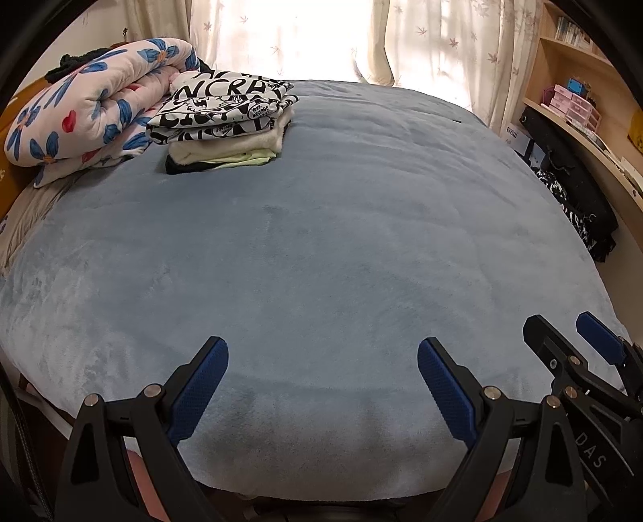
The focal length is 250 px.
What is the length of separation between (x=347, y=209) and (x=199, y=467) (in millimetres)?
385

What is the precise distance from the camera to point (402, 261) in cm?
31.5

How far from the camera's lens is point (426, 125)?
2.204ft

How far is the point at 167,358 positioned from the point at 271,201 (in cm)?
27.4

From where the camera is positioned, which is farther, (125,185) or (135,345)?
(125,185)

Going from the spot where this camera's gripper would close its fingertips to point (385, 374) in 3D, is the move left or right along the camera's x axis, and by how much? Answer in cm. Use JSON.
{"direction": "right", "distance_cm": 6.5}

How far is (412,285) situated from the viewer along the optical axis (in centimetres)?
29.2

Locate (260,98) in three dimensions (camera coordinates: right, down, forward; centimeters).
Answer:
(-11.3, -33.0, 37.7)

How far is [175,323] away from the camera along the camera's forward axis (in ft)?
0.803

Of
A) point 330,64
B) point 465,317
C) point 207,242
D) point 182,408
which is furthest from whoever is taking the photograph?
point 330,64

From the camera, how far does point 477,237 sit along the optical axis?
0.359m

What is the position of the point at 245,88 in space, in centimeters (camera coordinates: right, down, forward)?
(-17.0, -41.9, 43.4)

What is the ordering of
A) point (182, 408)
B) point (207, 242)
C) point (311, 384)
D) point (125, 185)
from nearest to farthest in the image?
point (182, 408) → point (311, 384) → point (207, 242) → point (125, 185)

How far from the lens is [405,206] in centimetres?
39.0

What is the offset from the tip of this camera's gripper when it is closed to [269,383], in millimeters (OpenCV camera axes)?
(-48, 72, 85)

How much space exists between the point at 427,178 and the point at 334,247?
0.292 meters

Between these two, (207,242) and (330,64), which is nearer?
(207,242)

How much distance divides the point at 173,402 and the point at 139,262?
32.5 centimetres

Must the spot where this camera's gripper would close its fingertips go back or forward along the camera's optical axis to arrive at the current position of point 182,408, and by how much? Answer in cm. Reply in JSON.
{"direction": "back", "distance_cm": 6.7}

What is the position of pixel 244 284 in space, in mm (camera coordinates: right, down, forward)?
(-89, 15, 282)

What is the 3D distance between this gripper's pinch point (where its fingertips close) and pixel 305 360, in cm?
11.6

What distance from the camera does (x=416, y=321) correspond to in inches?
10.34

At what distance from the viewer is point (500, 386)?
211mm

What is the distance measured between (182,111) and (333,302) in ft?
1.521

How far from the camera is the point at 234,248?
0.316 metres

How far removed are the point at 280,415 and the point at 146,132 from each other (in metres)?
0.555
